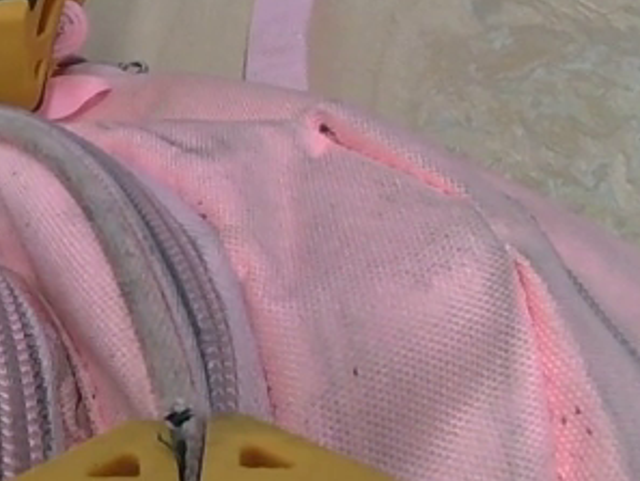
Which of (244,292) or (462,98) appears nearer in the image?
(244,292)

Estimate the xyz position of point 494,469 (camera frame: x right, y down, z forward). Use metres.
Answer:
(0.023, 0.031, 0.125)

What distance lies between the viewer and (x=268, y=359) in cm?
13.0

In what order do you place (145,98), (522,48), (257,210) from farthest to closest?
(522,48) → (145,98) → (257,210)

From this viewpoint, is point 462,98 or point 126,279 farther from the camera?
point 462,98

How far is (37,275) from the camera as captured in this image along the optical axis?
13.1 centimetres

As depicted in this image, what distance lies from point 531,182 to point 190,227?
0.170 m

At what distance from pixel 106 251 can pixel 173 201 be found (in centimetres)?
1.8

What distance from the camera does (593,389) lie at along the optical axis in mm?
127

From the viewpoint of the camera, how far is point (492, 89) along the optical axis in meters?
0.300

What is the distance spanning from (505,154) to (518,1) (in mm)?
62

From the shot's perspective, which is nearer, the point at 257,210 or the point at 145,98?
the point at 257,210

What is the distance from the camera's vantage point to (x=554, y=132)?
286 mm

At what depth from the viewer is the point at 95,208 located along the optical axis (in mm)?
130

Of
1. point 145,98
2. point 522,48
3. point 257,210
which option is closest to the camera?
point 257,210

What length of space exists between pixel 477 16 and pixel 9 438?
25.0 cm

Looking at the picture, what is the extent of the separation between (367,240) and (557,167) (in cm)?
16.0

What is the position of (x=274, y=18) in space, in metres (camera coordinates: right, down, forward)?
(-0.019, -0.092, 0.347)

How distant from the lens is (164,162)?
0.148 m

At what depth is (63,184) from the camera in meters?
0.134

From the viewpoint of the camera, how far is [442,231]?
0.445 feet

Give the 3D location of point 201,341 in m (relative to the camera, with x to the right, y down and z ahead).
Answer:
(-0.017, 0.014, 0.120)

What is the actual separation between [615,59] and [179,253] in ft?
0.683
